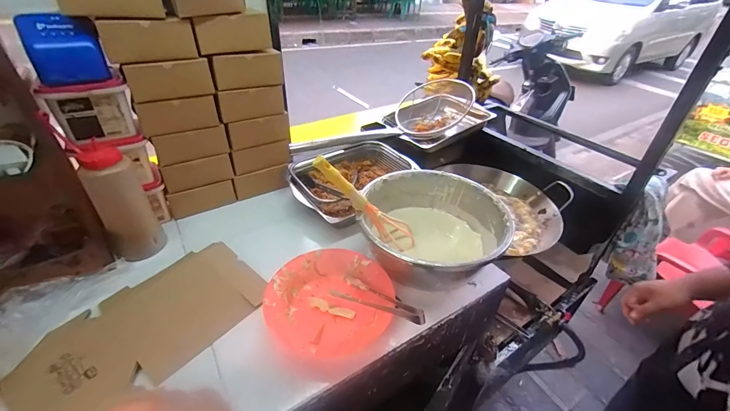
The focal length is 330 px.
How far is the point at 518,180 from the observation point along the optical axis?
0.992 m

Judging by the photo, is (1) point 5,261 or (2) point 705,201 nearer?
(1) point 5,261

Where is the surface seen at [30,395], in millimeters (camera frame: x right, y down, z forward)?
(-466, 265, 458)

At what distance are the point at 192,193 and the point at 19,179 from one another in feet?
0.924

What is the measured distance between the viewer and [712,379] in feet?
1.766

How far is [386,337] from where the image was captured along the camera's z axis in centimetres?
52.3

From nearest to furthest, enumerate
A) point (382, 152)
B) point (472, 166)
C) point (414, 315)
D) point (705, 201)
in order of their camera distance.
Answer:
1. point (414, 315)
2. point (382, 152)
3. point (472, 166)
4. point (705, 201)

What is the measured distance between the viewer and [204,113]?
0.689m

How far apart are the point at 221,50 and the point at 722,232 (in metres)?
2.363

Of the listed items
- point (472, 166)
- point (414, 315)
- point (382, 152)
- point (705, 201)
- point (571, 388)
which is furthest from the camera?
point (705, 201)

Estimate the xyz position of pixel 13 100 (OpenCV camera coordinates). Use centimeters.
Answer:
(-59.3, -17.6, 55.4)

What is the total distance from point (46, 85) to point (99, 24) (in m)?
0.131

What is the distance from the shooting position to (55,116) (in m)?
0.561

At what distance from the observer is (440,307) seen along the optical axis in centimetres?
59.2

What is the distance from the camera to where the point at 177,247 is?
28.00 inches

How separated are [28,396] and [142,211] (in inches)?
12.56

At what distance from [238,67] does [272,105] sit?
153 mm

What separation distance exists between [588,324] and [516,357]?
978 millimetres

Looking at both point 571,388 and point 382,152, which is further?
point 571,388

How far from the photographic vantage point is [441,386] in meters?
0.656

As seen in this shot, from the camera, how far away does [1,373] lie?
1.571ft

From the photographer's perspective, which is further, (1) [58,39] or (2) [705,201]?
(2) [705,201]

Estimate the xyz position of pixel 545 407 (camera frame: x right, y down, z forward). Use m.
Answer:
(0.765, 0.859, 1.396)
